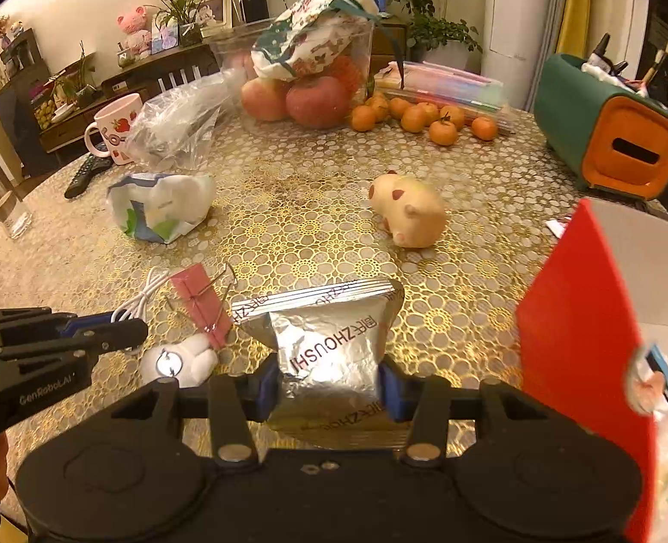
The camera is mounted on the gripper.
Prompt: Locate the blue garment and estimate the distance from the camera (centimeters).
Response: can't see any blue garment

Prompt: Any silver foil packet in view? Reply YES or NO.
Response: YES

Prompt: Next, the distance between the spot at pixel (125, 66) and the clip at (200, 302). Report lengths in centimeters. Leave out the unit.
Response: 211.0

